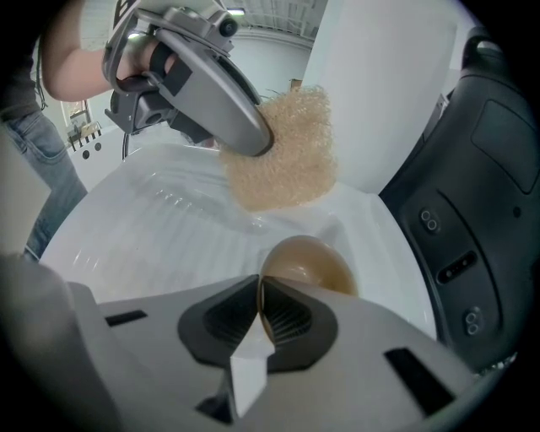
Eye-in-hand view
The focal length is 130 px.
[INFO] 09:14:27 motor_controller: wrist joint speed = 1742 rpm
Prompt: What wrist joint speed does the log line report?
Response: 1742 rpm

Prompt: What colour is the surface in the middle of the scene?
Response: Glossy white

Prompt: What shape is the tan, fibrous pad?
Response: It is roughly rectangular.

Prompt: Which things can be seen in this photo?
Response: A tan scrubbing pad, a shiny brownish rounded object, robot grippers, a white surface, a black case-like object and part of a person in jeans.

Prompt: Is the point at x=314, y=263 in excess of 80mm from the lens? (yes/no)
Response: Yes.

